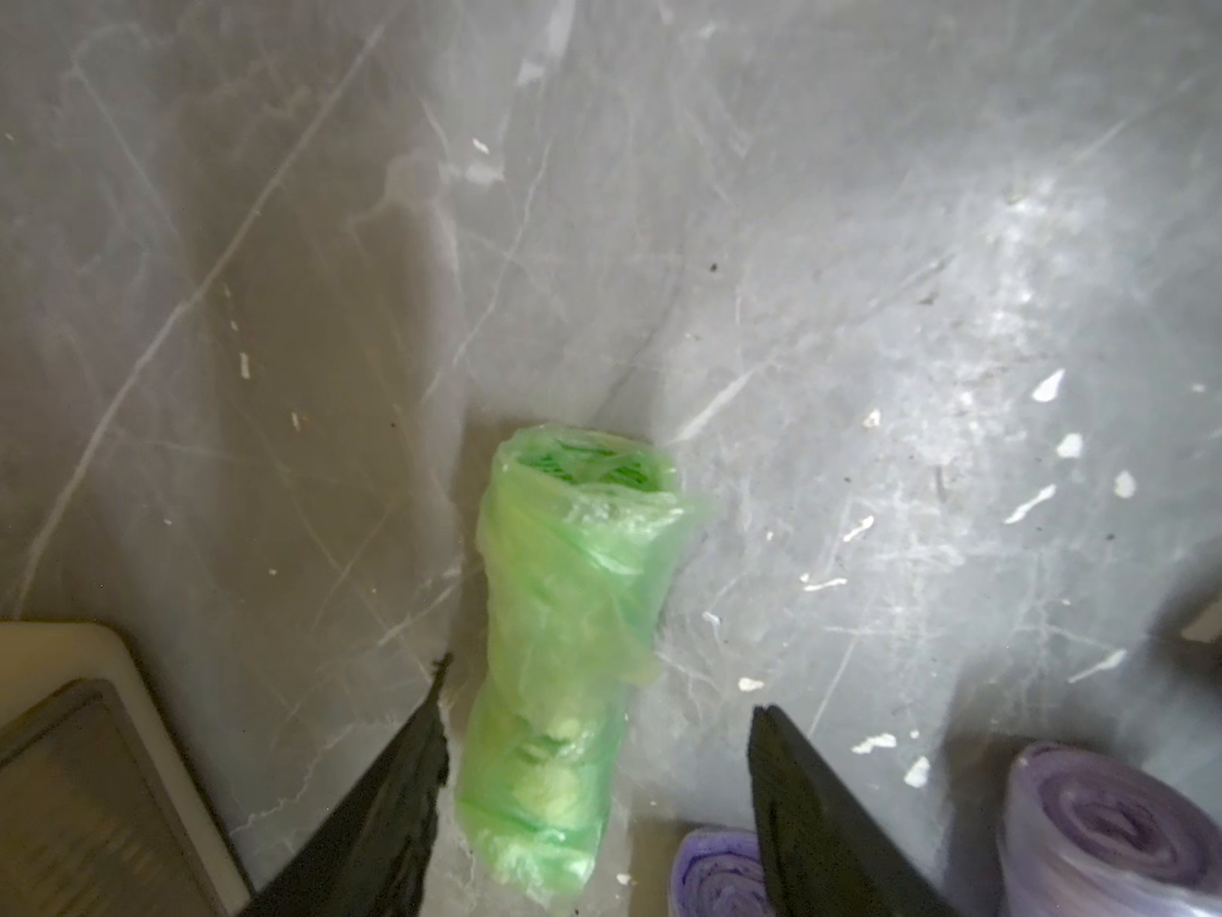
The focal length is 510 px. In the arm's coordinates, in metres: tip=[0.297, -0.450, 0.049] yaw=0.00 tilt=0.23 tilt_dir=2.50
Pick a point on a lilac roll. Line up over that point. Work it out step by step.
Lilac roll: at (1107, 845)
Going straight down, the gripper lands at: (617, 608)
Offset right in the image ≈ 0.107 m
Offset up in the image ≈ -0.032 m
Image right, in the arm's axes = (cos(yaw), sin(yaw)) = (cos(0.00), sin(0.00)) = (1.000, 0.000)
Image up, in the arm's axes = (-sin(yaw), cos(yaw)) = (0.000, 1.000)
Move = offset right * image right + offset up * image up = 0.107 * (1.000, 0.000) + (-0.032) * (0.000, 1.000) = (0.107, -0.032) m
New position = tip + move = (0.297, -0.450) + (0.107, -0.032) = (0.404, -0.482) m
Length of the move = sqrt(0.107^2 + (-0.032)^2) = 0.112 m
Lined up before the move (within 0.02 m)? 0.112 >= 0.02, so no
